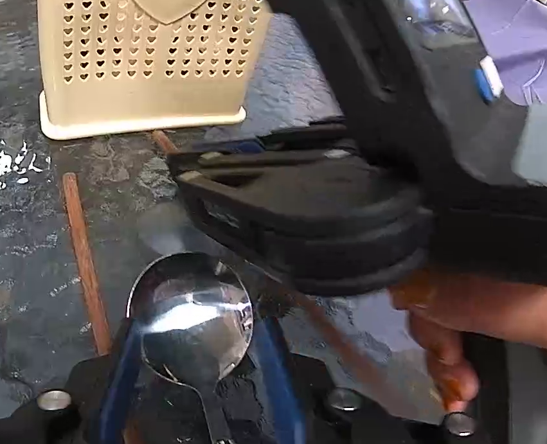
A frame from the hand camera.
The spot at pixel column 314, row 177 — depth?
Answer: Approx. 9.4 centimeters.
Of the spoon at pixel column 195, row 316 and the spot at pixel column 463, row 19, which sits deeper in the scene?
Answer: The spoon at pixel column 195, row 316.
Given 20 centimeters, is the spot at pixel column 466, row 247 nearer the camera than that?
Answer: Yep.
The spot at pixel column 170, row 238 or the spot at pixel column 454, row 376: which one is nearer the camera?
Answer: The spot at pixel column 454, row 376.
How far away does the spot at pixel column 116, row 423 sit from the point where this was shot?
Answer: Approx. 7.8 centimeters.
Tell me if the spot at pixel column 10, row 324 is nearer to the camera than 6 centimeters.
Answer: Nope.
